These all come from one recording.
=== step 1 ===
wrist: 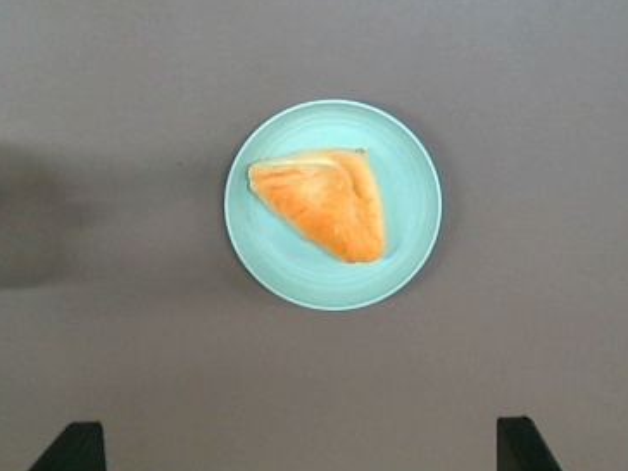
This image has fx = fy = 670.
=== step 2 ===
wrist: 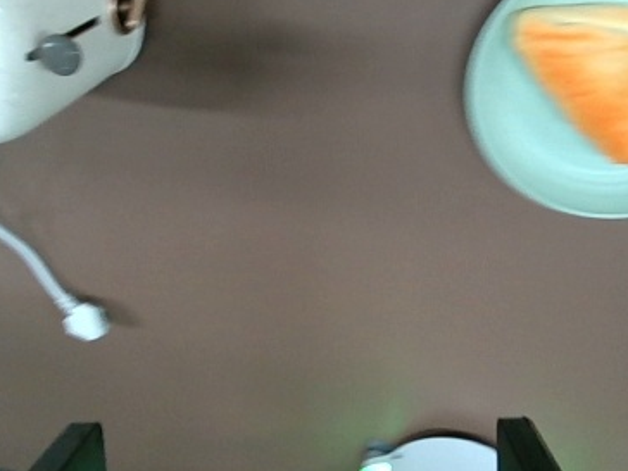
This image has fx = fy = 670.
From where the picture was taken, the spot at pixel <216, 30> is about 49.7 cm away.
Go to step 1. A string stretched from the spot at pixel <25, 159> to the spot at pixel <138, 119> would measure 11.8 cm.
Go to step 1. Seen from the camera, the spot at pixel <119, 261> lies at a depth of 66.5 cm.
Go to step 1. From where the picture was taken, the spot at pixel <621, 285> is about 64.3 cm away.
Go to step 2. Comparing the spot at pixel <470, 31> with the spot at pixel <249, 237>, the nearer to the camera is the spot at pixel <470, 31>.
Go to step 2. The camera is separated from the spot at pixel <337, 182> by 54.7 cm.
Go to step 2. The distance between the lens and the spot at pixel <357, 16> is 46.4 cm.
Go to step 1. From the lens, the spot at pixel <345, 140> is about 61.2 cm away.
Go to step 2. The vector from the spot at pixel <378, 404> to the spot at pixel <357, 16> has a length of 39.6 cm.
